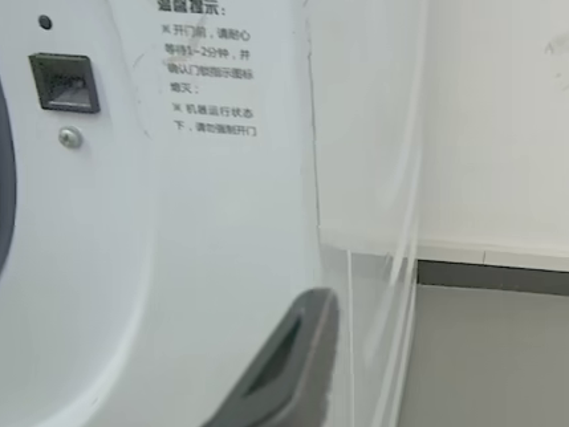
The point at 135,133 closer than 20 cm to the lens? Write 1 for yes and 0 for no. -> 0
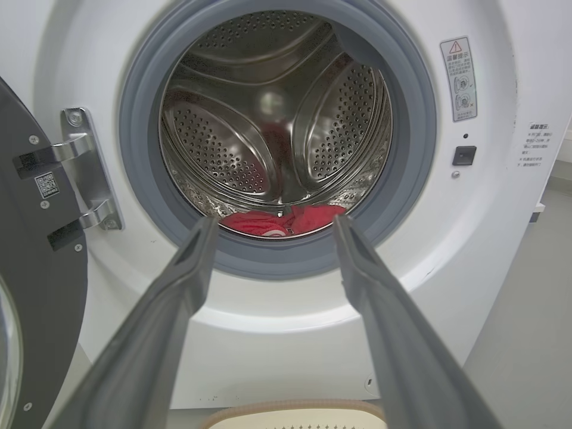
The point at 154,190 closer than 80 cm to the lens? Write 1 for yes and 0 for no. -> 1
